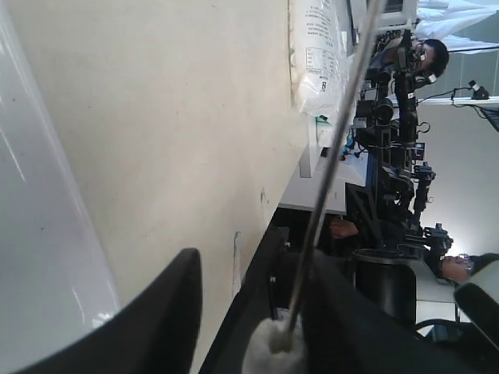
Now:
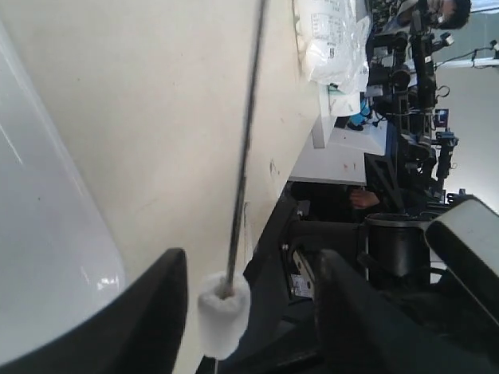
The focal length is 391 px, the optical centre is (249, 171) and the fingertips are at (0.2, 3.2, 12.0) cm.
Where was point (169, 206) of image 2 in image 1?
[165, 236]
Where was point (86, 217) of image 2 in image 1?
[86, 247]
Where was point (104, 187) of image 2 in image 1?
[105, 215]
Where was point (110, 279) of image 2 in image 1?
[105, 314]
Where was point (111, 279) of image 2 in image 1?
[105, 314]
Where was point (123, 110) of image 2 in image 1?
[129, 137]
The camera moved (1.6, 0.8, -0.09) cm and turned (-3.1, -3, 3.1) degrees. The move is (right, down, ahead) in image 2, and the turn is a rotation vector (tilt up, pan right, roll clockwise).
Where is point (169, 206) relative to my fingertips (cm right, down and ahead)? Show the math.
Match in image 1: (165, 236)
Lens distortion: small
Without the rotation = (165, 236) rotated by (3.1, 3, -3.1) degrees = (190, 218)
Shift in x = 190 - 169 = 21 px
Pixels from centre = 190 - 249 = -59 px
Depth = (focal length · move right - pixels from centre · move ahead) / shift = (391 · 1.6 - (-59) · (-0.09)) / 21 = (625.6 - 5.31) / 21 = 620.29 / 21 = 29.5 cm
Right of the camera = (x - centre x) · depth / focal length = (169 - 249) · 29.5 / 391 = -6.0 cm
Down from the camera = (y - centre y) · depth / focal length = (206 - 171) · 29.5 / 391 = 2.6 cm
From the fingertips = (right, down, depth) - fingertips = (-6.0, 2.6, 29.5) - (0.2, 3.2, 12.0) = (-6.2, -0.6, 17.5) cm
Is that point where the fingertips would close? no
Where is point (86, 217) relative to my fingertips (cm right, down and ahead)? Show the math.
Match in image 1: (86, 247)
Lens distortion: small
Without the rotation = (86, 247) rotated by (3.1, 3, -3.1) degrees = (115, 232)
Shift in x = 115 - 86 = 29 px
Pixels from centre = 115 - 249 = -134 px
Depth = (focal length · move right - pixels from centre · move ahead) / shift = (391 · 1.6 - (-134) · (-0.09)) / 29 = (625.6 - 12.06) / 29 = 613.54 / 29 = 21.2 cm
Right of the camera = (x - centre x) · depth / focal length = (86 - 249) · 21.2 / 391 = -8.8 cm
Down from the camera = (y - centre y) · depth / focal length = (217 - 171) · 21.2 / 391 = 2.5 cm
From the fingertips = (right, down, depth) - fingertips = (-8.8, 2.5, 21.2) - (0.2, 3.2, 12.0) = (-9.0, -0.7, 9.2) cm
Is that point where the fingertips would close? no
